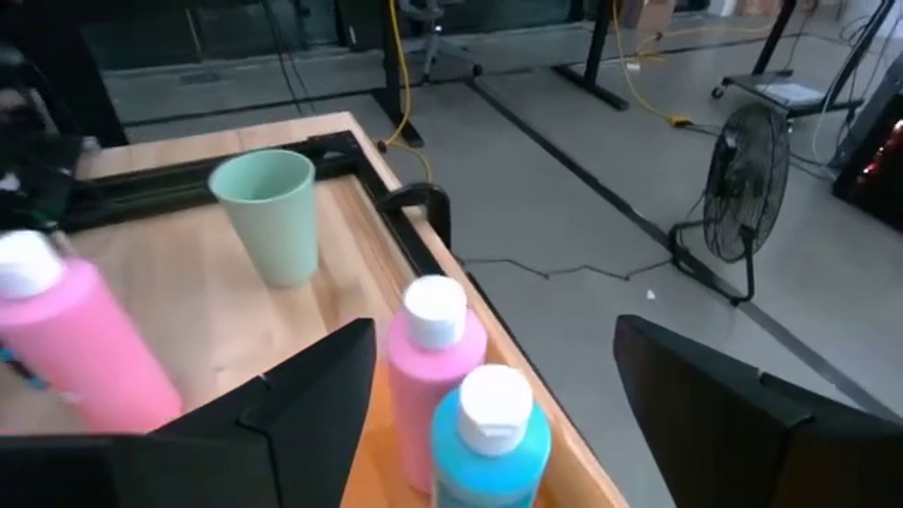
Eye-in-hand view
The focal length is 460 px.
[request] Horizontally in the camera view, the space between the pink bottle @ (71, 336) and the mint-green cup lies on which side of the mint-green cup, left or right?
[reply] Left
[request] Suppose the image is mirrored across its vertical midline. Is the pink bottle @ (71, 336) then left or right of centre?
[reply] Right
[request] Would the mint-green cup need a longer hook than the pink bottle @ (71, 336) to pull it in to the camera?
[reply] Yes
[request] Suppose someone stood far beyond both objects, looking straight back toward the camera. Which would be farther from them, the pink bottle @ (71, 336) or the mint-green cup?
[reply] The pink bottle
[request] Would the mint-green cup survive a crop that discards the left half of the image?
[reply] No
